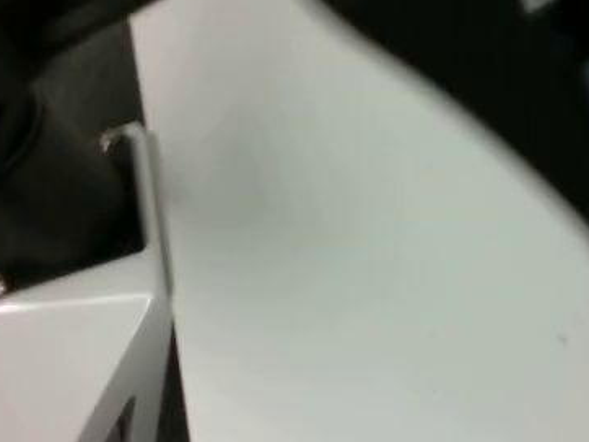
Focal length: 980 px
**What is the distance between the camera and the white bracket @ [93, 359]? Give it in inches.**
around 21.9 in

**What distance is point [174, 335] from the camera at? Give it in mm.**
around 567 mm

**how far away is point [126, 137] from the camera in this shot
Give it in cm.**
around 58.9 cm

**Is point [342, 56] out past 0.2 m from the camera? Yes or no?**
yes

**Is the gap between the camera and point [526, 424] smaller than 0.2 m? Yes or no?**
no

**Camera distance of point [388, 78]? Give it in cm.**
around 56.1 cm

